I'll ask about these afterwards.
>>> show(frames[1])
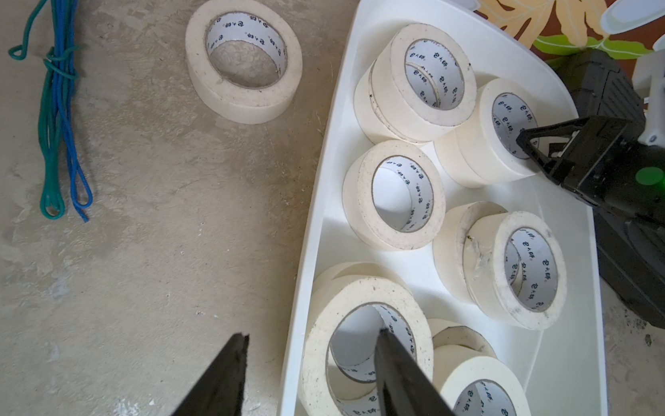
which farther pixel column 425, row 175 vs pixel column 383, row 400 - pixel column 425, row 175
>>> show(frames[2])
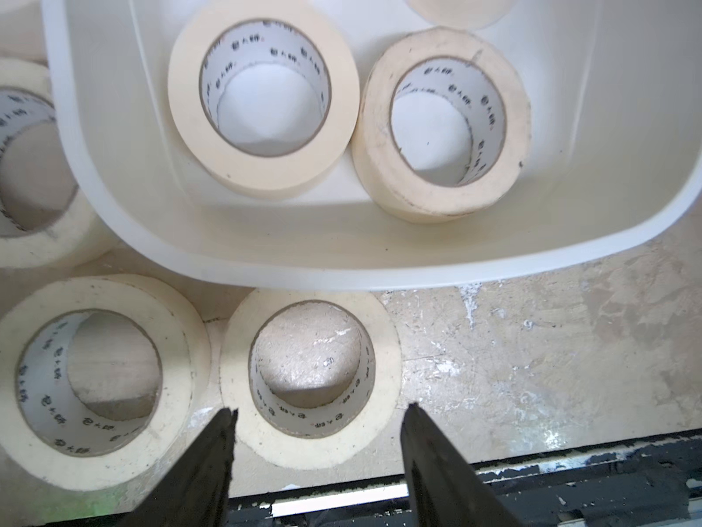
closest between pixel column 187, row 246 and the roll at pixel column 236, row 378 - pixel column 187, row 246
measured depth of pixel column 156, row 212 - 0.13 metres
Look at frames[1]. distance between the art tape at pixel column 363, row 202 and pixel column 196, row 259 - 0.17 metres
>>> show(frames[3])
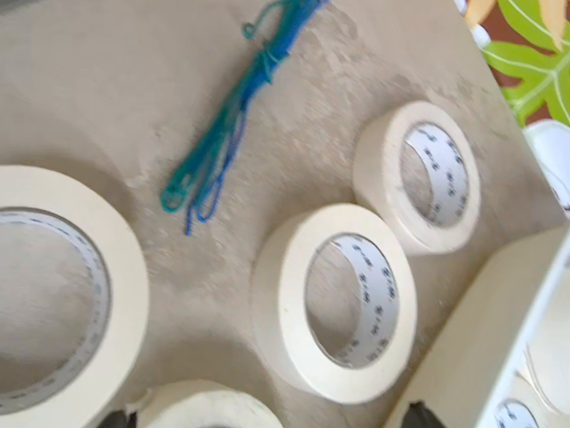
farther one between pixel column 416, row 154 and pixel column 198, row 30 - pixel column 416, row 154
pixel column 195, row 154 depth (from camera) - 0.27 metres
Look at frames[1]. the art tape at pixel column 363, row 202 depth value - 0.28 metres
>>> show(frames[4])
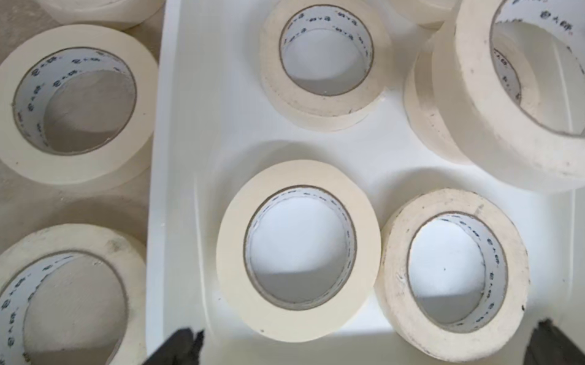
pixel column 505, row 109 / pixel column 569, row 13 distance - 0.08 metres
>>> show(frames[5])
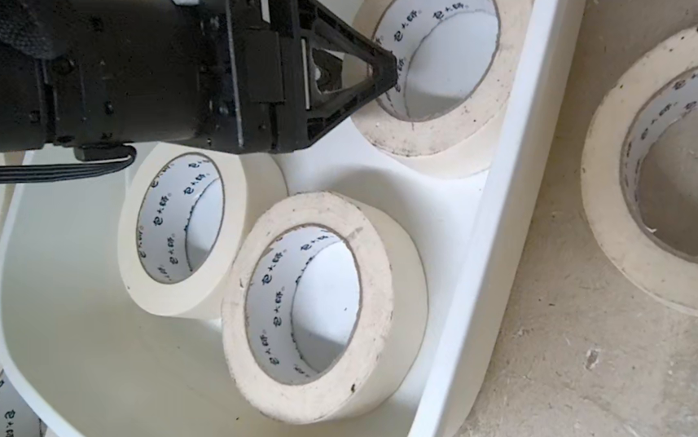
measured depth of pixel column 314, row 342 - 0.34 metres
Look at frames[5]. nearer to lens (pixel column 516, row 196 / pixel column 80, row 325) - pixel column 516, row 196
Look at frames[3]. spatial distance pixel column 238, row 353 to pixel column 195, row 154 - 0.12 metres
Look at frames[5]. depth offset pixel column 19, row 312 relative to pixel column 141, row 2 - 0.14 metres
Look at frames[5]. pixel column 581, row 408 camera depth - 0.24 metres
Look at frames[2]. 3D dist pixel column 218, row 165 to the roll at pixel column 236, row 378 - 0.12 metres
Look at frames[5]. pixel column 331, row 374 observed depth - 0.28 metres
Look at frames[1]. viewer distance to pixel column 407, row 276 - 0.33 metres
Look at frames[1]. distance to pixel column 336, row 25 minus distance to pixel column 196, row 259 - 0.11 metres
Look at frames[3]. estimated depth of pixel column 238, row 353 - 0.28 metres
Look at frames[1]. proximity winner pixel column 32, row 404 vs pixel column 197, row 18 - pixel column 32, row 404
